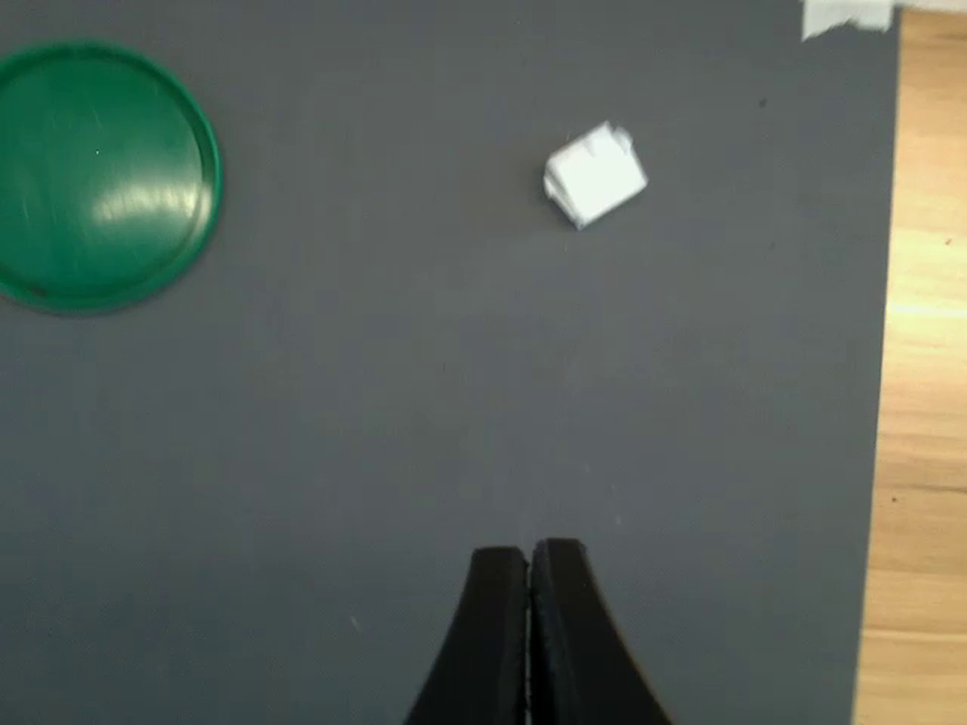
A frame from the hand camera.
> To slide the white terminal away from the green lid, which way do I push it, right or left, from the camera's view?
Right
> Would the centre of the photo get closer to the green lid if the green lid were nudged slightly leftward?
No
